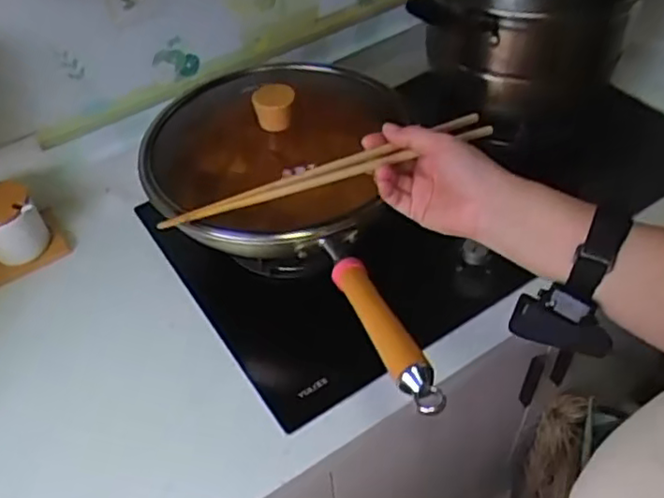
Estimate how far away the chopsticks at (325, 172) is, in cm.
55.6
